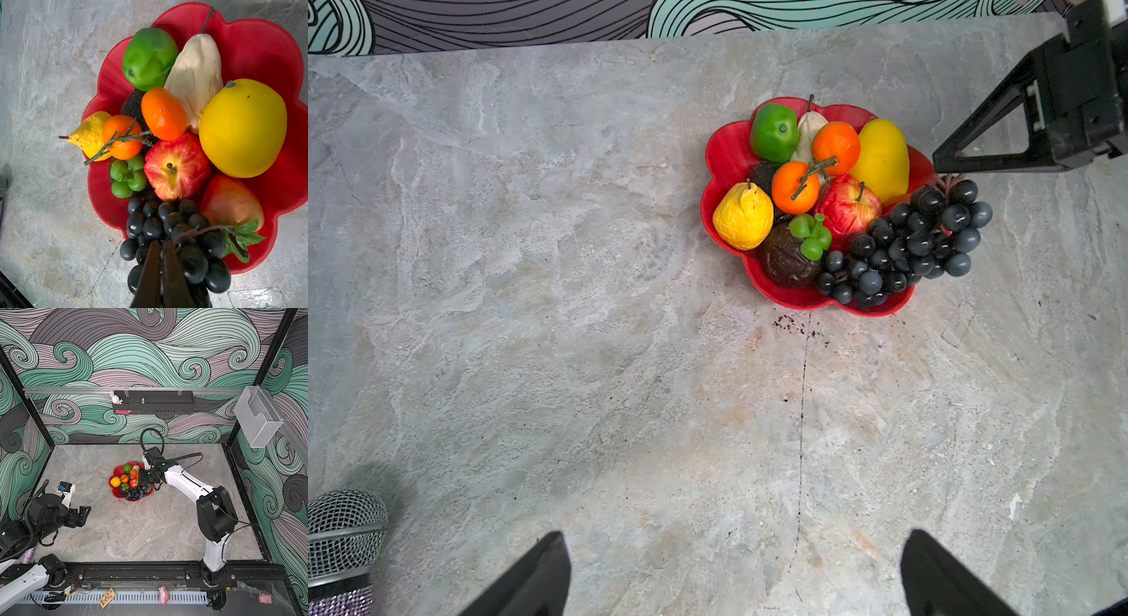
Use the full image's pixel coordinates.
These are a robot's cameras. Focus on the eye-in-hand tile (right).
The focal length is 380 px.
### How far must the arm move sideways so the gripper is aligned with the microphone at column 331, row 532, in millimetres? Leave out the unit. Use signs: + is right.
-249

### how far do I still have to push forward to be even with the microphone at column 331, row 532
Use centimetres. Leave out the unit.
9.8

